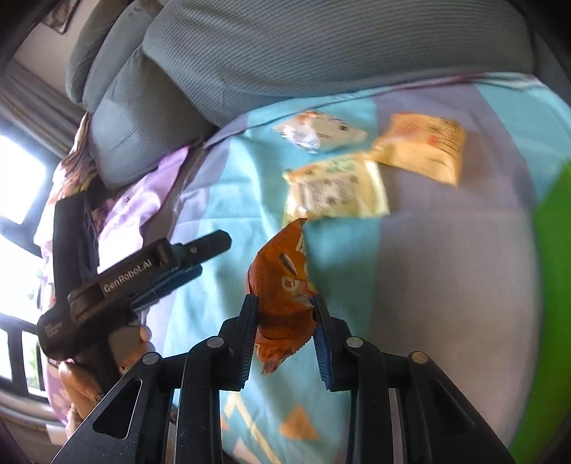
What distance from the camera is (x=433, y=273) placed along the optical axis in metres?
0.132

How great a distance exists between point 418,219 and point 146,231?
451 mm

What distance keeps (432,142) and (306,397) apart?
0.745 ft

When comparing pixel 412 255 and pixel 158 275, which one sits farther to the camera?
pixel 412 255

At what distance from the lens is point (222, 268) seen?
243 mm

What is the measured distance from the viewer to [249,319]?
3.78 inches

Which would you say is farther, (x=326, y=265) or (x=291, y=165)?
(x=291, y=165)

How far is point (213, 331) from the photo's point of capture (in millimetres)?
215

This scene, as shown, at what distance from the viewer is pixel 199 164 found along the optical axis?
40.4cm

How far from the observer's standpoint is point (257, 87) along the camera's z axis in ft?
0.938

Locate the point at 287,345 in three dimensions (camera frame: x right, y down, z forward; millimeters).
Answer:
(2, 53, 107)

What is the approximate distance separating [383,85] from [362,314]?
0.296m

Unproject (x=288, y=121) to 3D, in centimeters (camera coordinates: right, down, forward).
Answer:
(0.4, -13.2, 21.2)

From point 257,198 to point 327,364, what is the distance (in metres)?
0.213

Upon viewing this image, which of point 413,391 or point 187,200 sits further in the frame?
point 187,200

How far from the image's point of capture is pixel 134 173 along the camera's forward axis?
20.73 inches

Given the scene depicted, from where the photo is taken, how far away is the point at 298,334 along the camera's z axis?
0.356 feet
